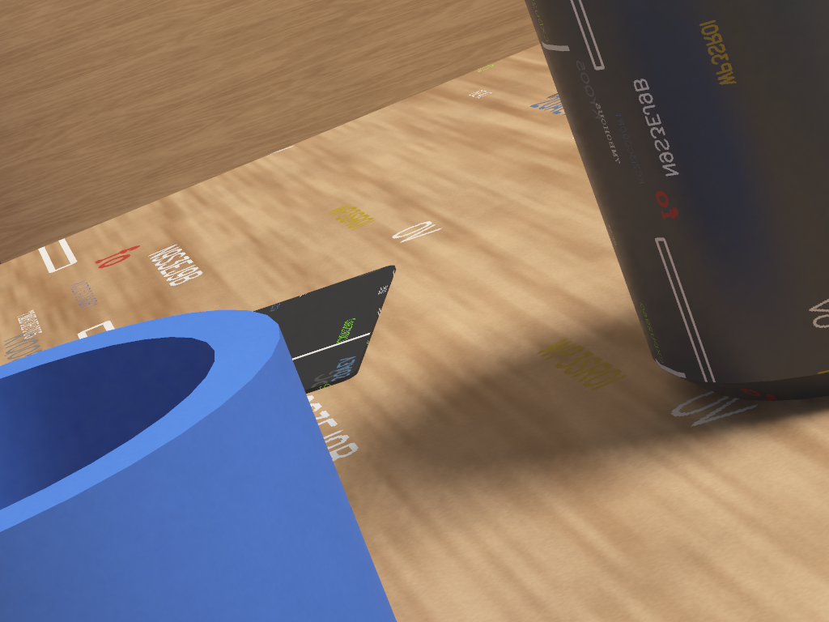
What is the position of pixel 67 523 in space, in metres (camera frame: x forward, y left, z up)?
(0.271, 0.041, -0.025)

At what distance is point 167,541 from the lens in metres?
0.28

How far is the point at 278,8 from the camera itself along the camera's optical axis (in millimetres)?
2709

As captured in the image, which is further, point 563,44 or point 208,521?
point 563,44

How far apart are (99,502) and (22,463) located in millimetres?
83

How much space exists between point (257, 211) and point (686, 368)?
33.3 centimetres

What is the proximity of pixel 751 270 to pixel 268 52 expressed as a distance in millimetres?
2408

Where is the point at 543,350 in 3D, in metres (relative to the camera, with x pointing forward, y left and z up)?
(0.437, -0.024, -0.007)

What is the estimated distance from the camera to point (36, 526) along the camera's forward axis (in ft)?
0.89

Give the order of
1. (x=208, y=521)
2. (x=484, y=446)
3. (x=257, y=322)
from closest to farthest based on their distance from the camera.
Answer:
(x=208, y=521) < (x=257, y=322) < (x=484, y=446)

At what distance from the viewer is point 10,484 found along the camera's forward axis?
13.92 inches

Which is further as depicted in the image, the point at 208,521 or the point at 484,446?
the point at 484,446

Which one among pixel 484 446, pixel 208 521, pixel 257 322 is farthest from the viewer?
pixel 484 446

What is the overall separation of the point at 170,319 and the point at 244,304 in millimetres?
226

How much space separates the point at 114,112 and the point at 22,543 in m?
2.54

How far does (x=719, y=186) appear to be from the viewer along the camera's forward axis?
345 millimetres

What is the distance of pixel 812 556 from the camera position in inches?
11.86

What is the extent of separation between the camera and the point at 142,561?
10.87 inches

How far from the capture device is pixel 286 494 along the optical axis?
295mm

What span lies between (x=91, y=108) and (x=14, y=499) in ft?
8.09

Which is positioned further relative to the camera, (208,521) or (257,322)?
(257,322)

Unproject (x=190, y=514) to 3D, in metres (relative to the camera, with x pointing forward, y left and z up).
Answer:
(0.281, 0.027, -0.025)

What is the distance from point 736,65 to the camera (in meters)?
0.34
